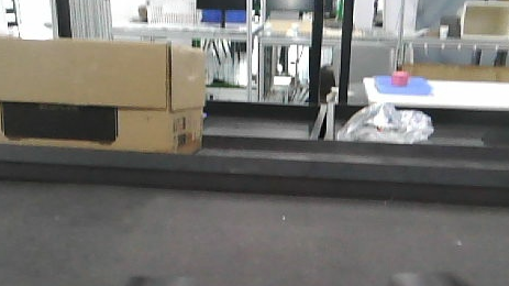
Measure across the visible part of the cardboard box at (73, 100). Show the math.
True size: about 22.0 cm
Endpoints: (72, 146), (76, 39)
Apparent size = sqrt((76 - 72)^2 + (146 - 39)^2) = 107 px
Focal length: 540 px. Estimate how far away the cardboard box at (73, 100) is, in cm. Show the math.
Distance = focal length * true size / apparent size = 540 * 22.0 / 107 = 111.0 cm
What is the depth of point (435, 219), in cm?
99.2
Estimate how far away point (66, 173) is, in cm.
111.7
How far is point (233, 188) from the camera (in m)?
1.098
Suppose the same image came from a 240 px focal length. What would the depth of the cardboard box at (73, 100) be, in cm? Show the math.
Distance = focal length * true size / apparent size = 240 * 22.0 / 107 = 49.3 cm
